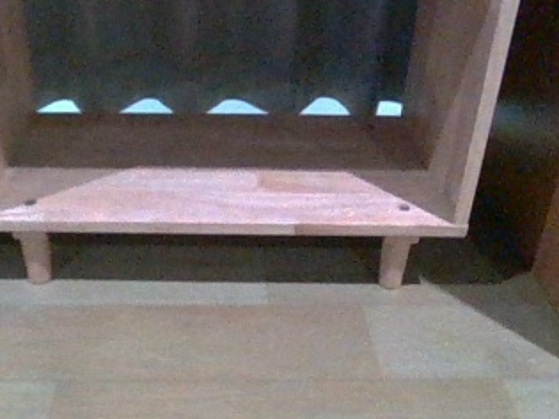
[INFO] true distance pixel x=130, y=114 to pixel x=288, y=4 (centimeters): 27.9
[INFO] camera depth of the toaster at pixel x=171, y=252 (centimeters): toaster not found
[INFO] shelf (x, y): x=217, y=203
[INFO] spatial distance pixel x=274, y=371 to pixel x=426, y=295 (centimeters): 24.1
